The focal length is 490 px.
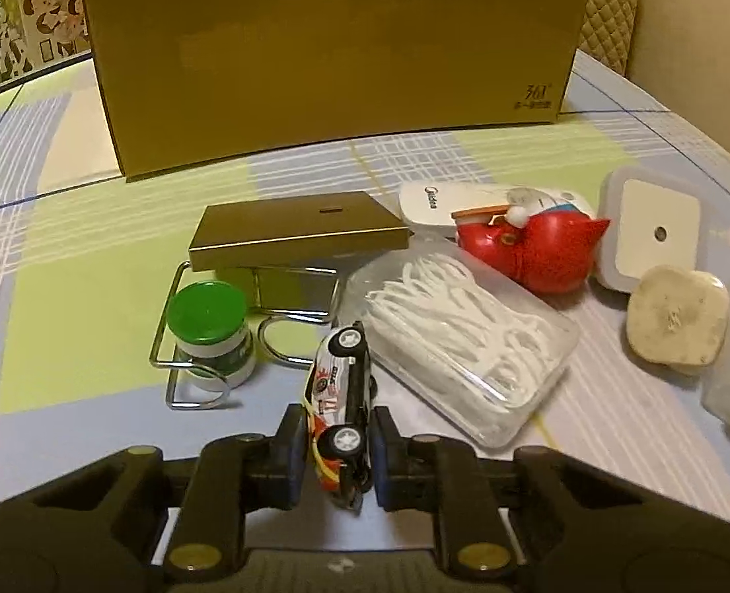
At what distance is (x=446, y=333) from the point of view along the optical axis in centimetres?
18.3

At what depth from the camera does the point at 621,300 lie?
0.232m

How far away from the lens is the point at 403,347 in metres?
0.179

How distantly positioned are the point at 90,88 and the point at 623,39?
37.37 inches

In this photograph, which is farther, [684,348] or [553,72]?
[553,72]

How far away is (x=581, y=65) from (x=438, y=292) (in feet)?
1.477

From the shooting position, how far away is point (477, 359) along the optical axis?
0.577ft

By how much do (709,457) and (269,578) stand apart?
8.03 inches

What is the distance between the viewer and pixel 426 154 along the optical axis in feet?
1.040

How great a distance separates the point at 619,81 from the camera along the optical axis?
46.9 centimetres

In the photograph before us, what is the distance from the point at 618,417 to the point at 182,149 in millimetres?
278

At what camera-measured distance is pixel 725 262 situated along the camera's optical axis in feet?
0.865

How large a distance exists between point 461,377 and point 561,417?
52 millimetres

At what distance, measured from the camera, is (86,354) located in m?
0.189

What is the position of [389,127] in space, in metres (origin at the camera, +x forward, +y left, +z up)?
(0.323, -0.017, 0.115)

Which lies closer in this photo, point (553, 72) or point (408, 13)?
point (408, 13)

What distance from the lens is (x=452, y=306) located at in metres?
0.192

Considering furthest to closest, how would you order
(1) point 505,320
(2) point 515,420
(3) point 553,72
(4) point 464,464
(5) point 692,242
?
(3) point 553,72, (5) point 692,242, (1) point 505,320, (2) point 515,420, (4) point 464,464

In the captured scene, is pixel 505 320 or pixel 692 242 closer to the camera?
pixel 505 320

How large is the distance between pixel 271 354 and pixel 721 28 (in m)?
1.016

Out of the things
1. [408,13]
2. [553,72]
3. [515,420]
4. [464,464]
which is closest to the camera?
[464,464]

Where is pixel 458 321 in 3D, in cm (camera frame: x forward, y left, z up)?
(18.7, -3.6, -1.0)

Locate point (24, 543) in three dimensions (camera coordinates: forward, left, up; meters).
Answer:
(0.051, 0.048, -0.036)
